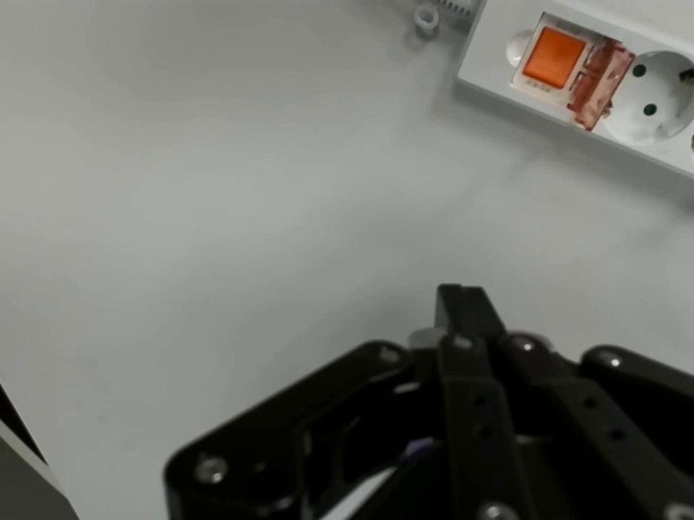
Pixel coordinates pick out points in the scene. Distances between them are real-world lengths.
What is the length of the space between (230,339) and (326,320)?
0.311 feet

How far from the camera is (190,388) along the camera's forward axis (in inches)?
19.51

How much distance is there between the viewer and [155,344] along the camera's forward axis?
48.0cm

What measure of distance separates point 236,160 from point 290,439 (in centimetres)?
29.2

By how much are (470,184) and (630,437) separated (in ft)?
0.79

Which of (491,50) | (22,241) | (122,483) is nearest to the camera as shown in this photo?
(491,50)

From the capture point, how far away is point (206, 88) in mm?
341

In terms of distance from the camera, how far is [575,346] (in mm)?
343

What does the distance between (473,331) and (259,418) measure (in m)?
0.06

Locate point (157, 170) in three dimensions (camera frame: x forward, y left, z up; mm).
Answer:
(386, 135, 64)

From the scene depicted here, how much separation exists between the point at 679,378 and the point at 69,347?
53.9cm

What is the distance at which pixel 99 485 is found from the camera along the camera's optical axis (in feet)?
2.11

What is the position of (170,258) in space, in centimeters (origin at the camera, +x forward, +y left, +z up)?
(42.4, 13.9, 0.1)

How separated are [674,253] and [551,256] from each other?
0.218 feet

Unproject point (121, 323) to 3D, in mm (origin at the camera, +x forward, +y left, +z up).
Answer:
(482, 200, -57)

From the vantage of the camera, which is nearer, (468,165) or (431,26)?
(431,26)

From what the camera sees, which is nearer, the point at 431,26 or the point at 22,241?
the point at 431,26

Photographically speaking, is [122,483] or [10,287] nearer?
[10,287]

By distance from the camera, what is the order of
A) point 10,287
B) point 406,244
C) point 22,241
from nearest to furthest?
point 406,244
point 22,241
point 10,287

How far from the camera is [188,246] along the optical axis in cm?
41.1

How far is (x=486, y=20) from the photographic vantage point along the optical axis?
234mm

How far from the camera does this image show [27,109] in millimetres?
397

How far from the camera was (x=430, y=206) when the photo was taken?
1.081 feet
